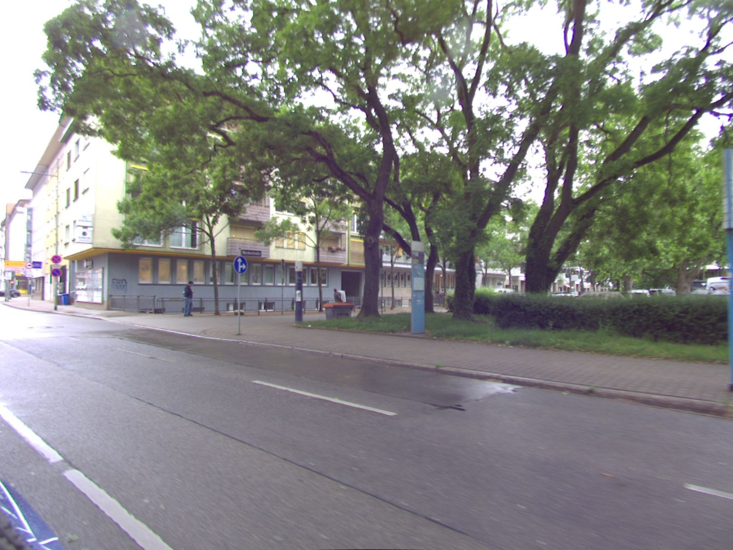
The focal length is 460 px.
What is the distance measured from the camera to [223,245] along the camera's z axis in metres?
34.8

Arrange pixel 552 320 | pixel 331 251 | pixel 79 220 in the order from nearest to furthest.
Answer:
pixel 552 320, pixel 79 220, pixel 331 251

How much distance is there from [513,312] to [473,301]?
3.42m

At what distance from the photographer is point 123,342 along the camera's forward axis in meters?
13.5

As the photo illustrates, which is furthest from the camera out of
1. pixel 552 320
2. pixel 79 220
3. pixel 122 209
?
pixel 79 220

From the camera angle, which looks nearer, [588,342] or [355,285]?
[588,342]

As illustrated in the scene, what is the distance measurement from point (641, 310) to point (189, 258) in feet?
97.5

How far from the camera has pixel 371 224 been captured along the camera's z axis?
57.5 ft

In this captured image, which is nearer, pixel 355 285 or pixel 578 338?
pixel 578 338

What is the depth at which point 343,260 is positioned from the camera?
43.9 m

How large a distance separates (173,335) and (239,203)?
9139 mm

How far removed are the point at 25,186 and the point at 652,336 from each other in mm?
75696

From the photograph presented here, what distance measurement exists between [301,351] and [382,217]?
7.69m

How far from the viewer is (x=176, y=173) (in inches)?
793

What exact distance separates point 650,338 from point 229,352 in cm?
1043

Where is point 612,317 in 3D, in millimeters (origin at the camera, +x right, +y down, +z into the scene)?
(6706, 1136, 12351)

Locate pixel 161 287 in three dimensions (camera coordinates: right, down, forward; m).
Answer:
(-14.31, 0.82, 32.19)

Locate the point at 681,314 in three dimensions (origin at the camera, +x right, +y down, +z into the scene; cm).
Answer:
(794, 96, 1141)

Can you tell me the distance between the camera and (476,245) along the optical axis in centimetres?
1416

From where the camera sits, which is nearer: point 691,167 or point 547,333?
point 547,333

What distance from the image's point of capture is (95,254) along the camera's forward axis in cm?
3012

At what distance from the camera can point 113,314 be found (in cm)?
2650

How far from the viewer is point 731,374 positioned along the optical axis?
7.51m
